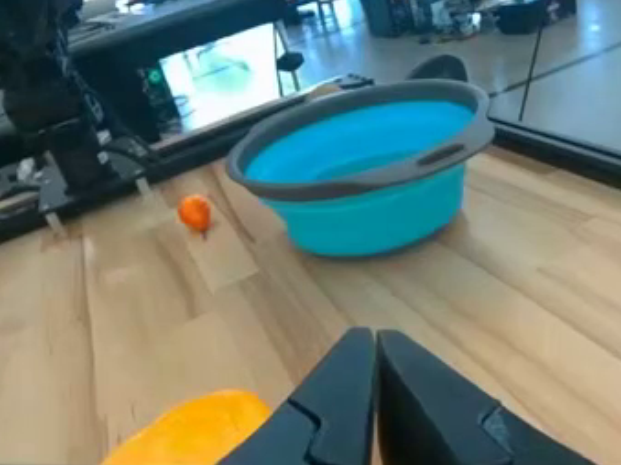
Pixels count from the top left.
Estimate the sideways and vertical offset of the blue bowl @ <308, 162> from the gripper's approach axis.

1.1 in left and 2.0 in down

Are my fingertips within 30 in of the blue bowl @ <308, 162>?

yes

